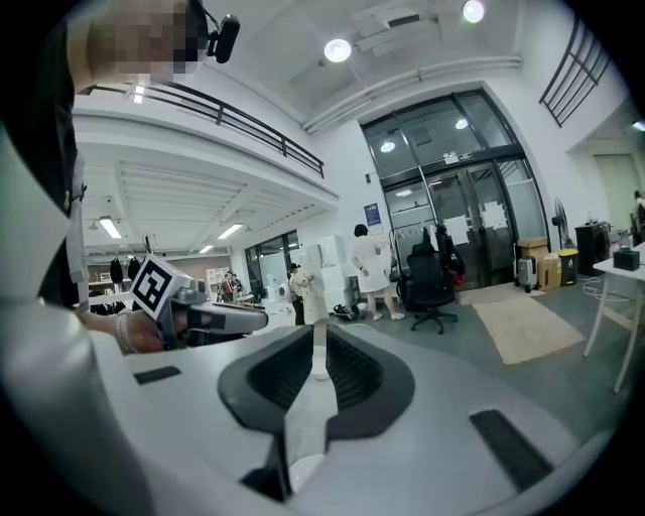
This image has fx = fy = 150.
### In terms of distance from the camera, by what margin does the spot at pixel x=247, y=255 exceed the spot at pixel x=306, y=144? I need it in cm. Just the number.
141

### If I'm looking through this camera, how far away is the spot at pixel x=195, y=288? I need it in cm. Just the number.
19

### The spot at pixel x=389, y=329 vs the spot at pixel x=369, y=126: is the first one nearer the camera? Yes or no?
Yes.

